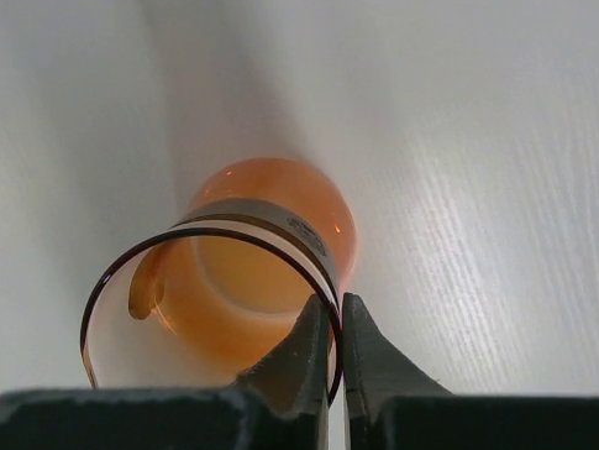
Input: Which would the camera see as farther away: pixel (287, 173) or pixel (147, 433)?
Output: pixel (287, 173)
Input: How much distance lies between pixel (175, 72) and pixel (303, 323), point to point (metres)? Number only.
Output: 0.173
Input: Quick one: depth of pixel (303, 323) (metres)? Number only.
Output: 0.115
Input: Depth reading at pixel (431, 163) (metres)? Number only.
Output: 0.244
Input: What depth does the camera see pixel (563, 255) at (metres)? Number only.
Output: 0.248
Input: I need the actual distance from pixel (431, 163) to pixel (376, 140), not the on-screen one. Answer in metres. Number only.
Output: 0.031
